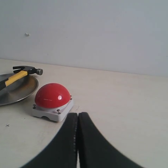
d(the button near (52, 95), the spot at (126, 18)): 0.390 metres.
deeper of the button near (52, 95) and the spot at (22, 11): The spot at (22, 11).
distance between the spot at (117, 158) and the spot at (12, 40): 0.826 metres.
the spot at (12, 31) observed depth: 0.758 metres.
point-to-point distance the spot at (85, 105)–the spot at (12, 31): 0.516 metres.
